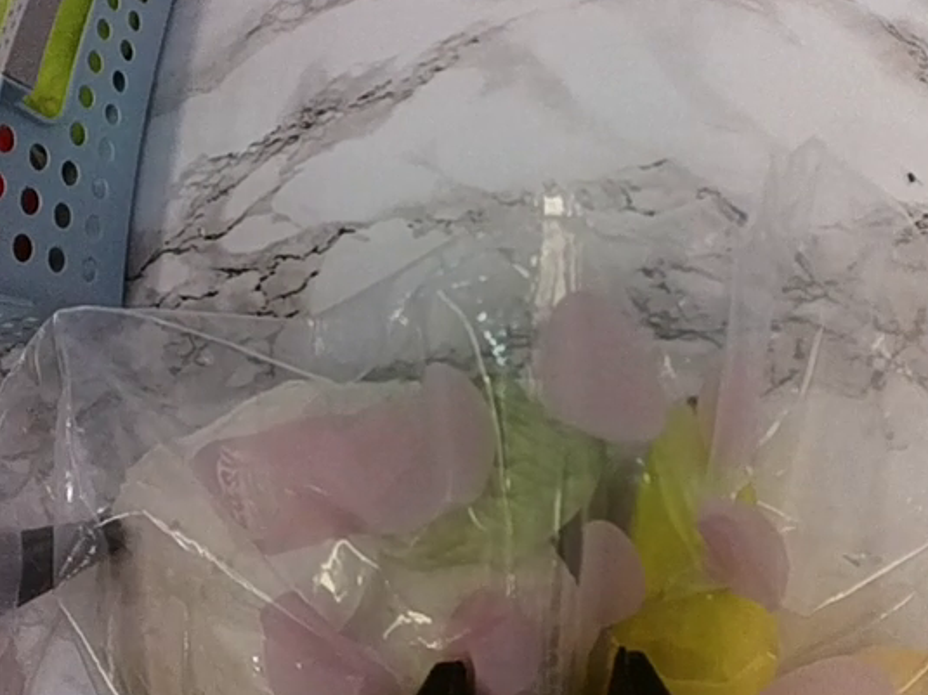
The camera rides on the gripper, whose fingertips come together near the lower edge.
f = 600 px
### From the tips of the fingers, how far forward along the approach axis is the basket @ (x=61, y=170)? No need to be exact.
10 centimeters from the fingertips.

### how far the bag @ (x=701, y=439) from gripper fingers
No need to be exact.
9 centimeters away.

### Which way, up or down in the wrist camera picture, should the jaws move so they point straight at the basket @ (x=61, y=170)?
Shift up, then it points at the basket @ (x=61, y=170).

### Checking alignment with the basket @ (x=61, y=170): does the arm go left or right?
That's left.

